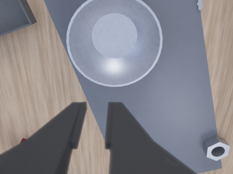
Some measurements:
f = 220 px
- what is distance between pixel (197, 33) and the nut at (217, 150)
- 22.9 cm
- How far is pixel (48, 108) from me, looking through this camera?
- 37.1 cm
- Which is more close to camera, the bowl at (114, 41) or the nut at (217, 150)?
- The bowl
- Looking at this photo, what's the depth of pixel (193, 74)?
- 34.5 cm
- How far does the camera sit from pixel (5, 38)?
- 31.8 cm
- What's the range from the camera to pixel (39, 83)?
- 35.0 cm
